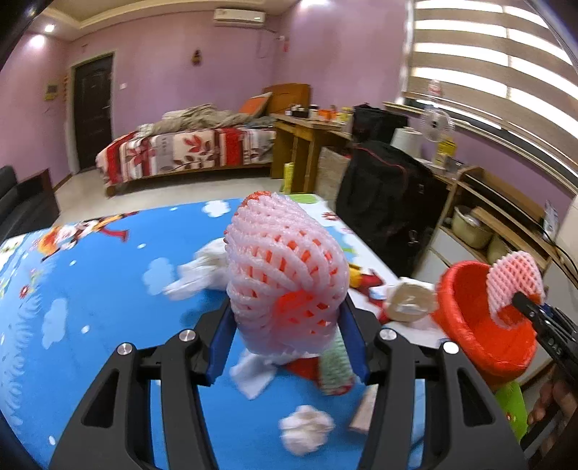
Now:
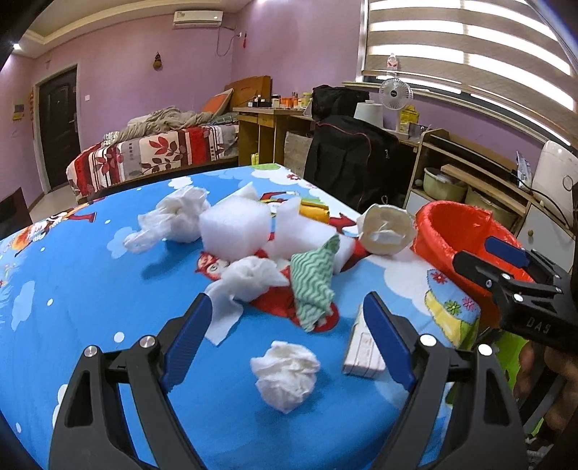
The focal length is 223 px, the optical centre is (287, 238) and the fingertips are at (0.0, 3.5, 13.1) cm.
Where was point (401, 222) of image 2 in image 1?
[425, 296]
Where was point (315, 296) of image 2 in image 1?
[337, 372]
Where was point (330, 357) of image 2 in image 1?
[340, 417]
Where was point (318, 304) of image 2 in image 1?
[339, 378]
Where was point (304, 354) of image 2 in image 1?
[322, 419]
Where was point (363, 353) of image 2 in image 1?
[365, 418]
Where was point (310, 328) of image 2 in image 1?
[329, 392]
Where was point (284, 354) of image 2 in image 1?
[306, 417]
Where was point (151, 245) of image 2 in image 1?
[191, 295]
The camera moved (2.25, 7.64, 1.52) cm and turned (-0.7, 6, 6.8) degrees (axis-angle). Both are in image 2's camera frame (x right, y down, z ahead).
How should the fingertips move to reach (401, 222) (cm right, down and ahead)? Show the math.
In image 1: (425, 296)
Lens distortion: too large to triangulate
Estimated depth ≈ 25.5 cm
Right of the camera ≈ 14.4 cm
Down from the camera ≈ -1.9 cm
Offset = (right, down, depth) − fingertips = (14.4, -1.9, 25.5) − (0.0, 3.5, 13.1) = (14.4, -5.4, 12.4) cm
Is that point where the fingertips would close? no
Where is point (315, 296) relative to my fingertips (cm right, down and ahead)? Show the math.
In image 1: (337, 372)
Lens distortion: too large to triangulate
Estimated depth ≈ 17.7 cm
Right of the camera ≈ 2.3 cm
Down from the camera ≈ 4.8 cm
Offset = (right, down, depth) − fingertips = (2.3, 4.8, 17.7) − (0.0, 3.5, 13.1) = (2.3, 1.3, 4.6) cm
Is that point where the fingertips would close? no
